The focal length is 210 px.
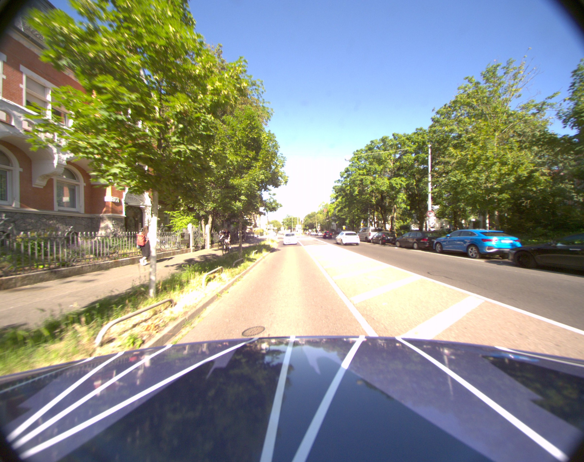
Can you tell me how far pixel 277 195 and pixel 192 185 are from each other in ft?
63.3

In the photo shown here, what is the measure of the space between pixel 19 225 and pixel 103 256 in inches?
175

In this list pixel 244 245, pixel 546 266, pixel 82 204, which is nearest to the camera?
pixel 546 266

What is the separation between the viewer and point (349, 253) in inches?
617

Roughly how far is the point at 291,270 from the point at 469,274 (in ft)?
23.0

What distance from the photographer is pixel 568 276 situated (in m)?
7.58

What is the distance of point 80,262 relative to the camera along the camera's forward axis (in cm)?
801

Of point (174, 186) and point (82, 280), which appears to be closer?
point (174, 186)

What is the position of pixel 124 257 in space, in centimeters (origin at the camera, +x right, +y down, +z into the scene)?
(-696, 98, 846)

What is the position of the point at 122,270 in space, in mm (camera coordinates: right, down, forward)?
(-6854, 1476, 8231)

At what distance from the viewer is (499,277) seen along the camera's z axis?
7.46m

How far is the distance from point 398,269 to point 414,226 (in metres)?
61.2

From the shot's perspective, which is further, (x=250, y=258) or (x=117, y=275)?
(x=250, y=258)

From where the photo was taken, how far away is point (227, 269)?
8.06m

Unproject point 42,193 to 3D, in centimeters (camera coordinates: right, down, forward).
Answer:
(-1286, -203, 1053)

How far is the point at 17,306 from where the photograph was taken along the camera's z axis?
436cm

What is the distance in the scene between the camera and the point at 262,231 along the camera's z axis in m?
67.3

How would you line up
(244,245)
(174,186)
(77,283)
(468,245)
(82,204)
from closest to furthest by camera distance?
(174,186), (77,283), (468,245), (82,204), (244,245)

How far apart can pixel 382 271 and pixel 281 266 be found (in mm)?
4466

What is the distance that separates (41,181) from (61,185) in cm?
146

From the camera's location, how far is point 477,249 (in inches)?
412

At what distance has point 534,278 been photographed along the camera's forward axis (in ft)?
24.1

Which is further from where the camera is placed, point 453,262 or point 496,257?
point 453,262
